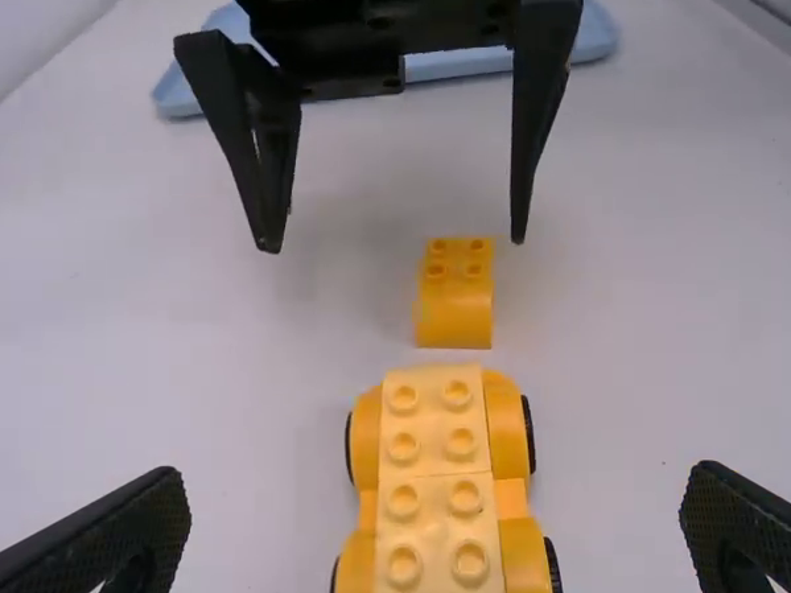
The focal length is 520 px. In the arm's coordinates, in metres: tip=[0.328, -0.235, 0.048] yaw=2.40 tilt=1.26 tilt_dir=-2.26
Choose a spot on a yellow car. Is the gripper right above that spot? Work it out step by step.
Yellow car: pixel (447, 542)
Spot straight below the gripper: (467, 569)
Error right in the image ≈ -0.005 m
Error up in the image ≈ 0.008 m
Image right, in the arm's axes = (cos(yaw), sin(yaw)) = (cos(2.40), sin(2.40)) = (-0.737, 0.675)
Image up, in the arm's axes = (-sin(yaw), cos(yaw)) = (-0.675, -0.737)
Move = error right × image right + error up × image up = -0.005 × (-0.737, 0.675) + 0.008 × (-0.675, -0.737) = (-0.002, -0.009) m
Goal = tip + move = (0.328, -0.235) + (-0.002, -0.009) = (0.326, -0.244) m
Distance to move = √((-0.002)² + (-0.009)²) = 0.009 m
Lined up (within 0.02 m)? 0.009 < 0.02, so yes
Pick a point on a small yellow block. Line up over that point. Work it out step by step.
Small yellow block: pixel (453, 308)
Spot straight below the gripper: (467, 569)
Error right in the image ≈ -0.003 m
Error up in the image ≈ 0.108 m
Image right, in the arm's axes = (cos(yaw), sin(yaw)) = (cos(2.40), sin(2.40)) = (-0.737, 0.675)
Image up, in the arm's axes = (-sin(yaw), cos(yaw)) = (-0.675, -0.737)
Move = error right × image right + error up × image up = -0.003 × (-0.737, 0.675) + 0.108 × (-0.675, -0.737) = (-0.071, -0.082) m
Goal = tip + move = (0.328, -0.235) + (-0.071, -0.082) = (0.257, -0.317) m
Distance to move = √((-0.071)² + (-0.082)²) = 0.108 m
Lined up before the move (within 0.02 m)? 0.108 ≥ 0.02, so no
